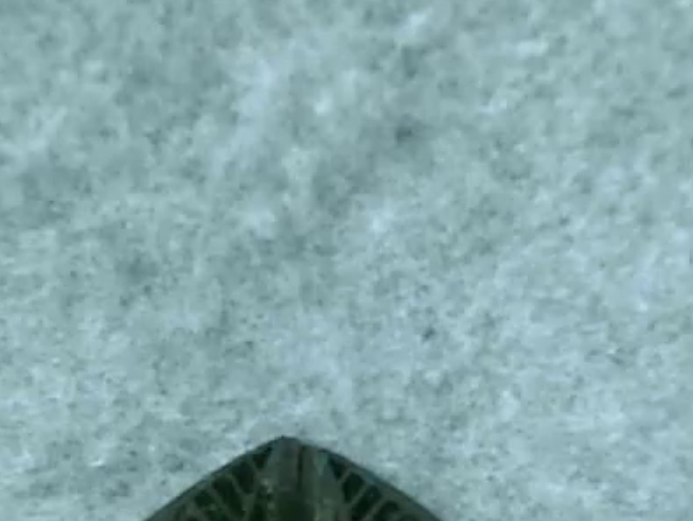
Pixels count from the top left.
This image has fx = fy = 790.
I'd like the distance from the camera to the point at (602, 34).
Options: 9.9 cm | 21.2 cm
9.9 cm
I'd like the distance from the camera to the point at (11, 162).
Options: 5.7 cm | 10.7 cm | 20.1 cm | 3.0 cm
10.7 cm
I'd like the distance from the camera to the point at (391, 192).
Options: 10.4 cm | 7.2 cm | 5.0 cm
10.4 cm
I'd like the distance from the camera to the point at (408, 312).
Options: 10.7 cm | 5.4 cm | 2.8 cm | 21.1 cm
10.7 cm
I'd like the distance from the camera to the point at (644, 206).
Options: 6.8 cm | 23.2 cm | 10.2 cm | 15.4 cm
10.2 cm
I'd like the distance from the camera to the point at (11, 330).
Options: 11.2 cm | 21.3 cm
11.2 cm
